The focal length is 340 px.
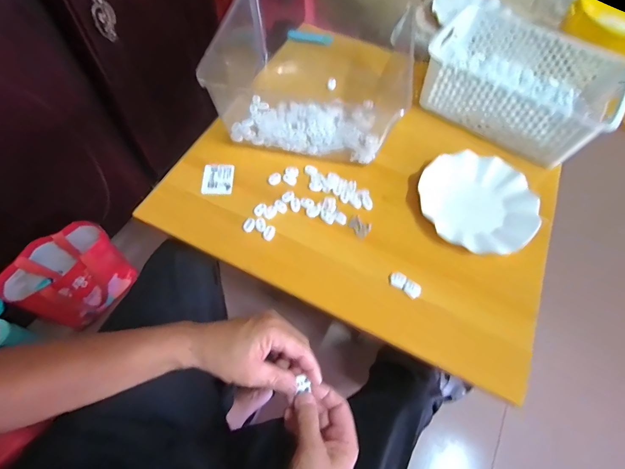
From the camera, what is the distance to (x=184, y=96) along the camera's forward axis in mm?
1000

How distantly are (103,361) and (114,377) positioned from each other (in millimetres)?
20

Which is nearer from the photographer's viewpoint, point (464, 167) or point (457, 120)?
point (464, 167)

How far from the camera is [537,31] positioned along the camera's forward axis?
63.2 centimetres

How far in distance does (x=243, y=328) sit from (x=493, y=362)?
343 mm

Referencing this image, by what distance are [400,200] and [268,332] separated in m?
0.32

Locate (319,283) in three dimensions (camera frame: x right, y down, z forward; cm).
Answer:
(1.0, 8.0, 56.0)

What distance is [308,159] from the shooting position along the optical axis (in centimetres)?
57.7

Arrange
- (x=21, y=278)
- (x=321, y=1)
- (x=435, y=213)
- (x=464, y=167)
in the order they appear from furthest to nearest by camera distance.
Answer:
(x=321, y=1) > (x=21, y=278) > (x=464, y=167) > (x=435, y=213)

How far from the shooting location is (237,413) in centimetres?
72.5

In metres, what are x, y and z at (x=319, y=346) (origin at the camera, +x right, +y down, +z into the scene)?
(0.018, 0.303, 0.929)

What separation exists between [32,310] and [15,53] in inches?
20.03

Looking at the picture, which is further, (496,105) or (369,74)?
(369,74)

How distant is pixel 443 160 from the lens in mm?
581

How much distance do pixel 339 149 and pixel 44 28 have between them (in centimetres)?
59.0

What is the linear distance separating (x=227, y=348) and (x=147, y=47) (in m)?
0.82

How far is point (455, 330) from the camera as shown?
503 mm

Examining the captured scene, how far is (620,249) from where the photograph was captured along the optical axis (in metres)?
1.44

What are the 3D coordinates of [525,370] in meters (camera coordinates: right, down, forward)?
(0.270, 0.173, 0.439)

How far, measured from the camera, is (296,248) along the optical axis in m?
0.55

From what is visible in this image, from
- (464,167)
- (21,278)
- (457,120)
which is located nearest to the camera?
(464,167)

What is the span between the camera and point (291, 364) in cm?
39.4

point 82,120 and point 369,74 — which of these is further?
point 82,120
